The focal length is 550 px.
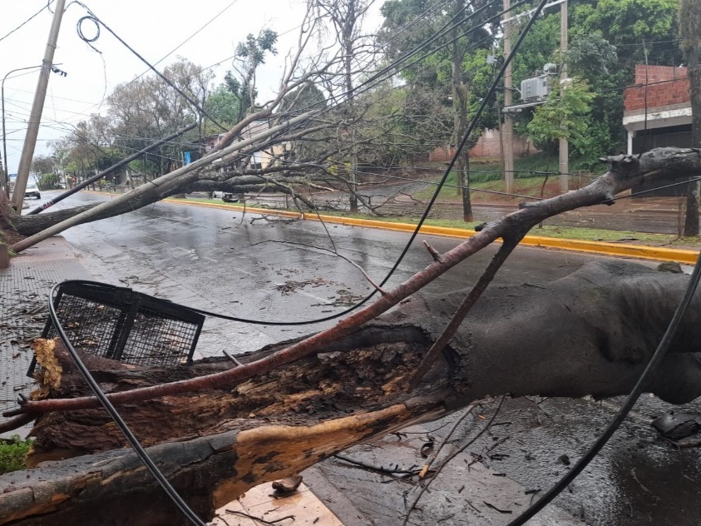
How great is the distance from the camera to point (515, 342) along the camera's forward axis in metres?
2.60

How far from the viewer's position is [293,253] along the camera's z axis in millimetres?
12027

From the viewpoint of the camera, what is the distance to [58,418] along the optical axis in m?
2.10

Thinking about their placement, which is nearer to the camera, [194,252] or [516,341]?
[516,341]

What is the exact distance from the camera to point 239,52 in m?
14.8

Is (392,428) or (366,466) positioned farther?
(366,466)

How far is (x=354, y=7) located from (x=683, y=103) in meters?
13.5

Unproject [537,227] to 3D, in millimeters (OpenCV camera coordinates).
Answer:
(4404, -832, 12947)

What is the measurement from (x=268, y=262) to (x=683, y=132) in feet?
57.3

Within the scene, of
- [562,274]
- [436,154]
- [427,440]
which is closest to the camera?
[427,440]

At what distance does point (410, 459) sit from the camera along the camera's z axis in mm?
3535

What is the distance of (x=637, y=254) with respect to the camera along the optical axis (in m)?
9.54

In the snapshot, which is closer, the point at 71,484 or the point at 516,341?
the point at 71,484

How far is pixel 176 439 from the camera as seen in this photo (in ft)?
6.91

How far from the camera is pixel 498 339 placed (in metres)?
2.59

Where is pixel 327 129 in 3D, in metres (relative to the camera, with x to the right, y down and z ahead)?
(-0.60, -3.44, 14.16)

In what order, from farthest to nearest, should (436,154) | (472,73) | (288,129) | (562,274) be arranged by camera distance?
(436,154), (472,73), (288,129), (562,274)

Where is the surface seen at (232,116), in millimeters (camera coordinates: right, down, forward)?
(-9780, -12150, 45432)

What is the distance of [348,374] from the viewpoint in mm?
2533

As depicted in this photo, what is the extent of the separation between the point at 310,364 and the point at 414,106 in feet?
38.8

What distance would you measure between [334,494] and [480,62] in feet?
87.5

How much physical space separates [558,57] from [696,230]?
950 centimetres

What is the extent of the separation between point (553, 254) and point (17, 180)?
459 inches
